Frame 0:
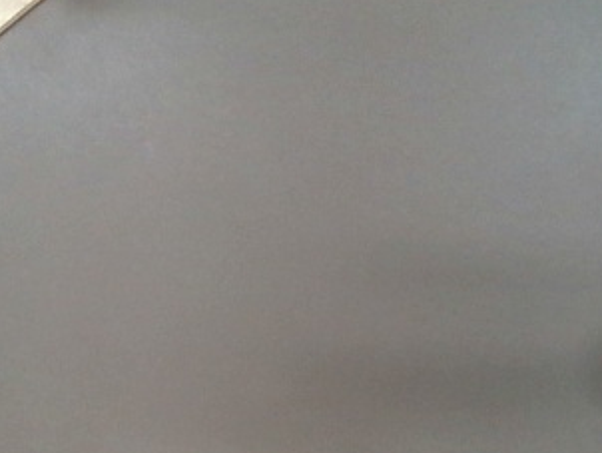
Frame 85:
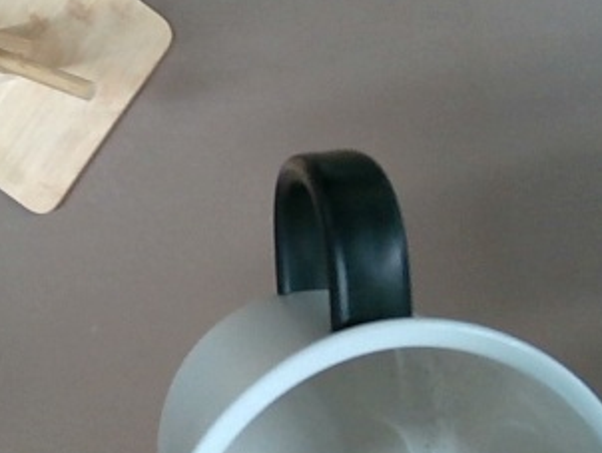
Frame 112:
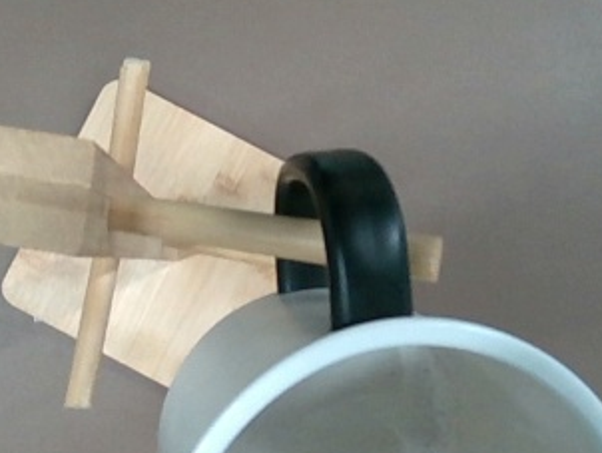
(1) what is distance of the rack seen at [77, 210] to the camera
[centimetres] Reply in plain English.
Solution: 16.3 cm from the camera.
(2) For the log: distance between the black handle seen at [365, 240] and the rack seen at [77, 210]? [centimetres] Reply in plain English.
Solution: About 6.3 cm, straight-line.
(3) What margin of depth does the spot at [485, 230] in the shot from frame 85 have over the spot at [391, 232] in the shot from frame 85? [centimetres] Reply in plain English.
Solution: Just about 41.7 cm.
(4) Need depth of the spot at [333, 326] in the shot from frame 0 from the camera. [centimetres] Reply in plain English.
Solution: About 65.0 cm from the camera.
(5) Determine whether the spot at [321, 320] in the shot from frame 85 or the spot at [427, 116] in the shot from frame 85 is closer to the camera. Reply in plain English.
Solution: the spot at [321, 320] in the shot from frame 85
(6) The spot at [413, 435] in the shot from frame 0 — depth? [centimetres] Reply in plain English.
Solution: About 66.3 cm from the camera.
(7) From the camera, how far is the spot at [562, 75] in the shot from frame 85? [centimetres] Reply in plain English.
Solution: Around 55.2 cm.
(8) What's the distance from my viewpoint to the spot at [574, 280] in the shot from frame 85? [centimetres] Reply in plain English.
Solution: Its depth is about 57.4 cm.
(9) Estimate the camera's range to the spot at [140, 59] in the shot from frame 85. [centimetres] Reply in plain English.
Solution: Looks like 52.0 cm.
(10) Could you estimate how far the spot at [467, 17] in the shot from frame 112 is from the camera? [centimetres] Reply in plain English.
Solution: It's 52.3 cm away.
